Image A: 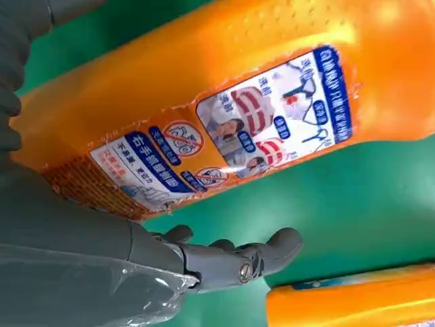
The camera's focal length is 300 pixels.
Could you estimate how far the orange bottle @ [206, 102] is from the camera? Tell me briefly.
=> 0.107m from the camera.
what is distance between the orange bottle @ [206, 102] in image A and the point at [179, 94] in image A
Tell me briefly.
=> Around 0.010m, point to point.
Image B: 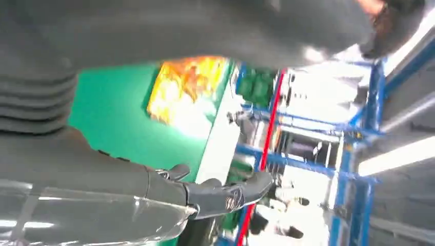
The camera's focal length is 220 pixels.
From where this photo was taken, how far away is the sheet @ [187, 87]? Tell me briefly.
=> The depth is 0.612m.
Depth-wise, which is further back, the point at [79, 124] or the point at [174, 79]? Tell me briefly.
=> The point at [174, 79] is farther.
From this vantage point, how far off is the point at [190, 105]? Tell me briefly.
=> I'd estimate 0.670m.
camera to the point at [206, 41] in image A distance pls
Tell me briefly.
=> 0.100m.
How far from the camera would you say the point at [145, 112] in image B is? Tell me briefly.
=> Approximately 0.492m.
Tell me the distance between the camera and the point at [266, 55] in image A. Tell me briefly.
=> It's roughly 0.099m from the lens.
